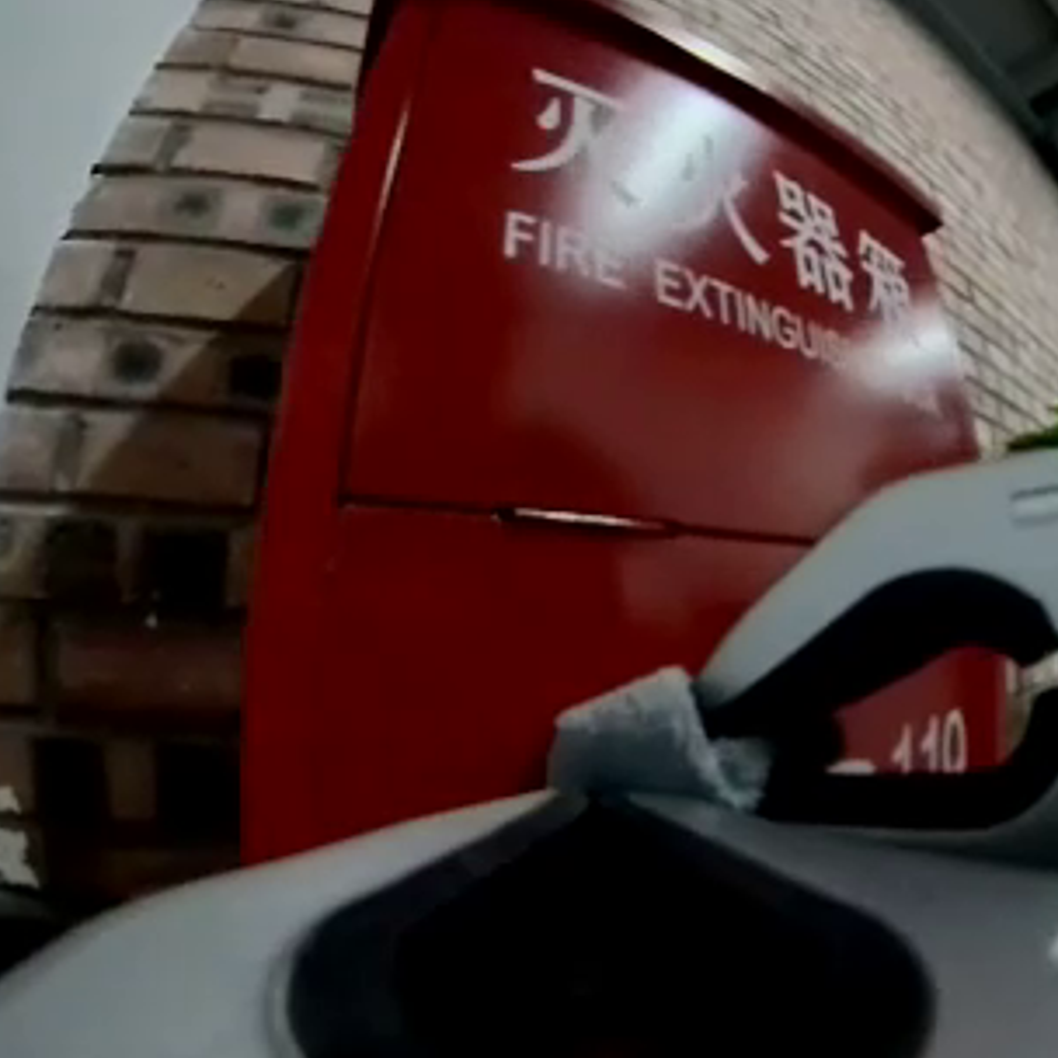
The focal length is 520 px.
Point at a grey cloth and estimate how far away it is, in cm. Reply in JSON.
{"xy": [642, 729], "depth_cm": 10.2}
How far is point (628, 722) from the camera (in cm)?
10.4
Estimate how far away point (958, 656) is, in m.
0.21
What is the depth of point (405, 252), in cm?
12.9
